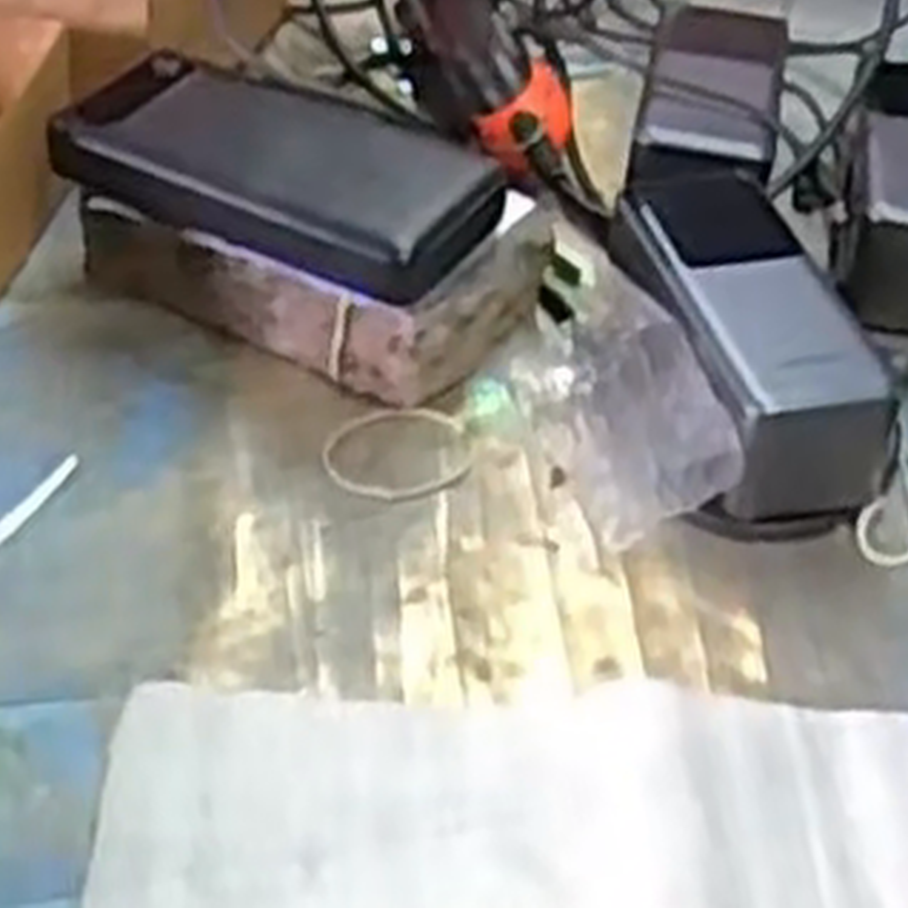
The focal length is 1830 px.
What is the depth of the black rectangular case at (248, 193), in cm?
66.1
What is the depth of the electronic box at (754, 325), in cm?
62.6
